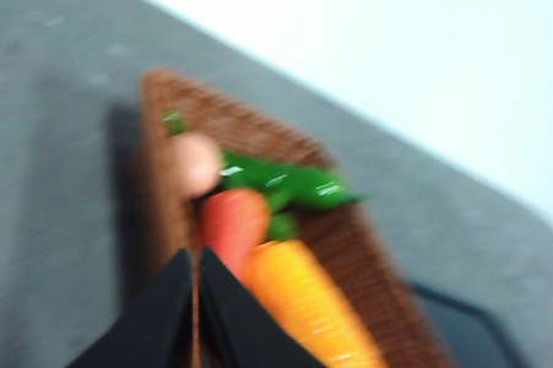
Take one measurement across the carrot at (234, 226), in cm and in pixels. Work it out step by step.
Real size ~ 4.4 cm
Edge pixels: (203, 208), (258, 241)
Apparent size = sqrt((258 - 203)**2 + (241 - 208)**2) = 64 px
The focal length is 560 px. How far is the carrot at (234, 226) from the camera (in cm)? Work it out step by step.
Depth = focal length * real size / apparent size = 560 * 4.4 / 64 = 38.5 cm
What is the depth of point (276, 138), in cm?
48.3
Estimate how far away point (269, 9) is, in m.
0.767
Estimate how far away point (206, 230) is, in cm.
35.7
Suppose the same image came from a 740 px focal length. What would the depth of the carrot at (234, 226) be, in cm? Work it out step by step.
Depth = focal length * real size / apparent size = 740 * 4.4 / 64 = 50.9 cm
